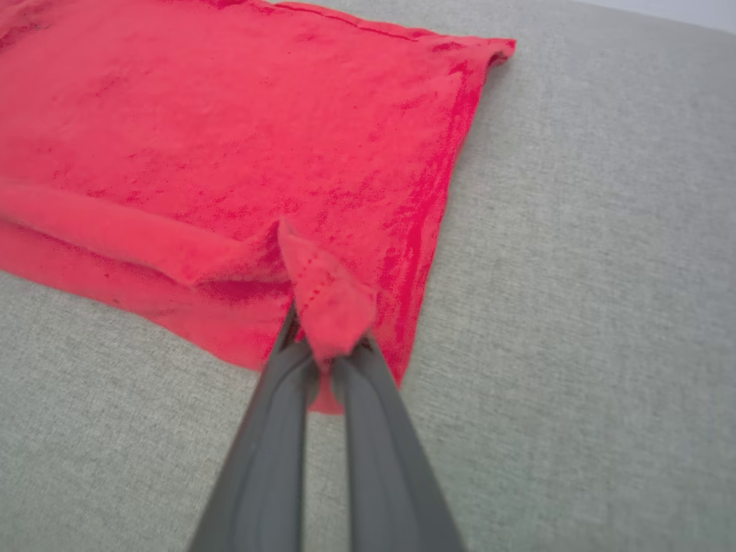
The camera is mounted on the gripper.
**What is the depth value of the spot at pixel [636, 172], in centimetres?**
Depth: 22 cm.

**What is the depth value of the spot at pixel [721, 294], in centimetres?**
Depth: 19 cm.

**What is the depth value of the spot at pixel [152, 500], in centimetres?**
Depth: 14 cm.

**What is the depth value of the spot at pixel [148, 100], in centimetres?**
Depth: 22 cm.

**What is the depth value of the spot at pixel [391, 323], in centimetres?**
Depth: 16 cm.

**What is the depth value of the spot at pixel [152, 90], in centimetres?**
Depth: 22 cm.

